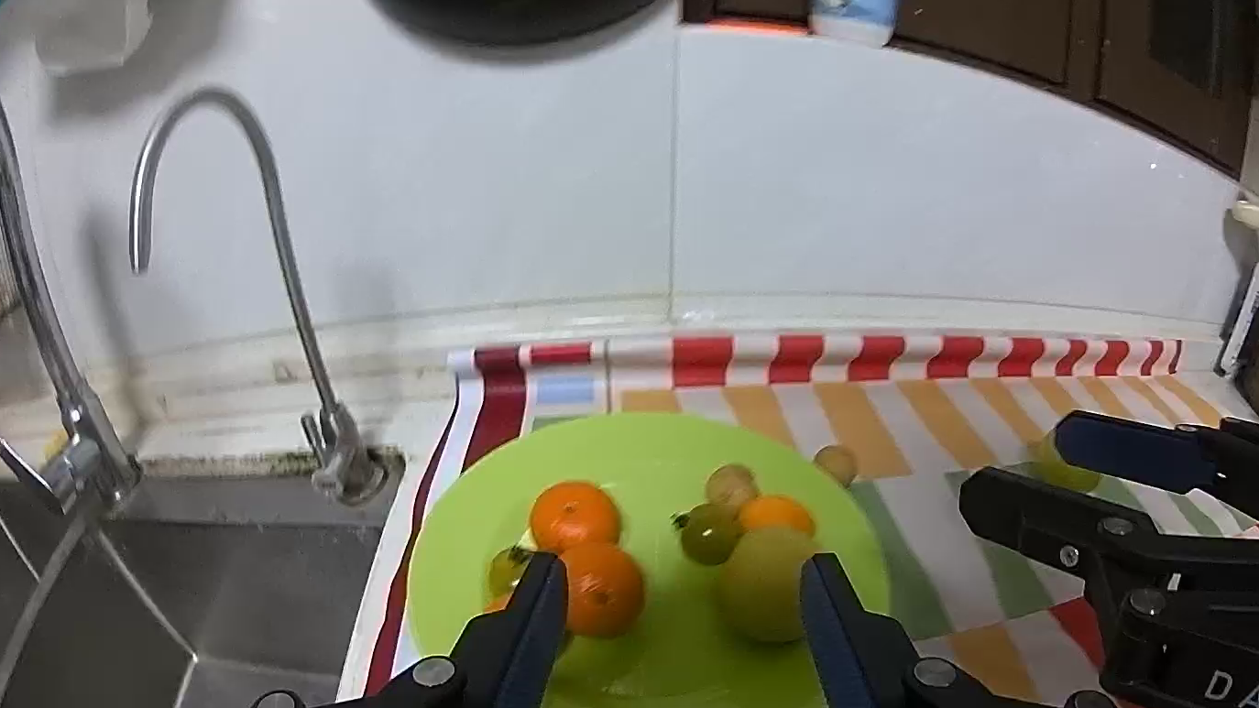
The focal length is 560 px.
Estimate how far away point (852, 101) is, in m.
0.319
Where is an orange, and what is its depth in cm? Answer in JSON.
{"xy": [606, 583], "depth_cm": 21.3}
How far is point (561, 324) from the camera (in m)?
0.390
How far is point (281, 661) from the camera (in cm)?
22.4
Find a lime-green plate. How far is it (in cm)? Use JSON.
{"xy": [677, 703], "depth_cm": 20.1}
